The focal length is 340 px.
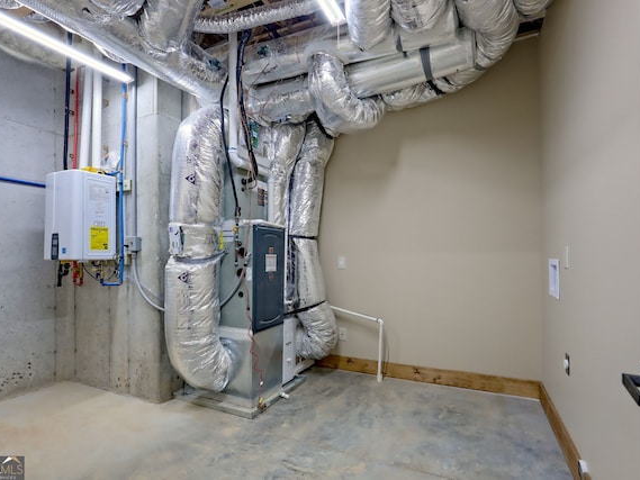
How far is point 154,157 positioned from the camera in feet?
9.25

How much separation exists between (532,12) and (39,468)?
13.0ft

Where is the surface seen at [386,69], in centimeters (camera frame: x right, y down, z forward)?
(51, -131, 265)

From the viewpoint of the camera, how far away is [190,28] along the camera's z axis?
7.08ft

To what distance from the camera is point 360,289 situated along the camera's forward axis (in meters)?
3.54

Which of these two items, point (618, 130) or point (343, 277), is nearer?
point (618, 130)

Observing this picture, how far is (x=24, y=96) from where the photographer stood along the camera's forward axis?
290 cm

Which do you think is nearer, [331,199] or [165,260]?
[165,260]

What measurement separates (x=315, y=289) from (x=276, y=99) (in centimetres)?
177

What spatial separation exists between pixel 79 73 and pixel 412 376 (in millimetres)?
4246

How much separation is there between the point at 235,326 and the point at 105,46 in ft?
6.79

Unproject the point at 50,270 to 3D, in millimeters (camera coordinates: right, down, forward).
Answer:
(-2450, 276, 3066)

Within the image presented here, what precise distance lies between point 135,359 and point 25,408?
819mm

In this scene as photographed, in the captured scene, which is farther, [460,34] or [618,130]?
[460,34]

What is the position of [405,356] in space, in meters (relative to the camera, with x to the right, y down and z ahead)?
(0.82, 1.12, 3.33)

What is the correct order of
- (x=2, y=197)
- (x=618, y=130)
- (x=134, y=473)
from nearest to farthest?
(x=618, y=130) → (x=134, y=473) → (x=2, y=197)

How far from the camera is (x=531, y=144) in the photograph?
2964 millimetres

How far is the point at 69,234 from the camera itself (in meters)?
2.55

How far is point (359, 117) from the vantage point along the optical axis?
2.84 m

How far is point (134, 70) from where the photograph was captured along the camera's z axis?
2.91m

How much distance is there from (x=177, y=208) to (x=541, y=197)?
9.58 ft

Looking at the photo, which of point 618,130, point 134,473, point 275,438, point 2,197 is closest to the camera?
point 618,130

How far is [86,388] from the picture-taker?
3.00 meters
